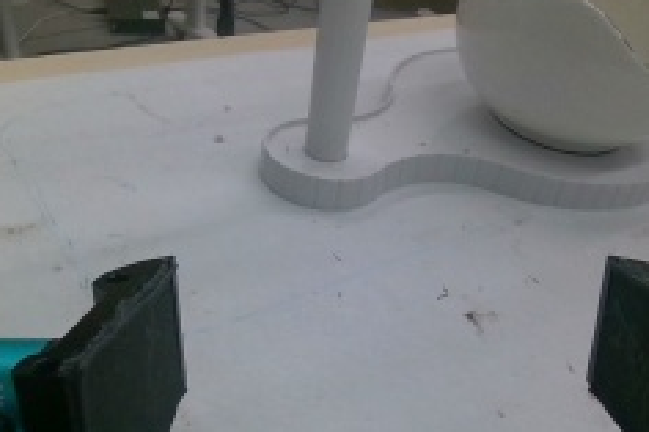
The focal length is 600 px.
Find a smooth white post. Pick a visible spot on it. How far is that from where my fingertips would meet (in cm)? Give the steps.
Where the fingertips would meet: at (386, 328), depth ≈ 11.4 cm
Smooth white post: at (328, 138), depth ≈ 26.7 cm
Forward = object depth - fingertip depth = 26.7 - 11.4 = 15.3 cm
Right of the fingertips ≈ -1.3 cm
Down from the fingertips ≈ -7.5 cm
Distance = sqrt(forward^2 + right^2 + down^2) = sqrt(15.3^2 + (-1.3)^2 + (-7.5)^2) = 17.1 cm
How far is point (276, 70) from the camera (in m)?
0.373
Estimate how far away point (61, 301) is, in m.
0.204
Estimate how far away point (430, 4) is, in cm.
249.4
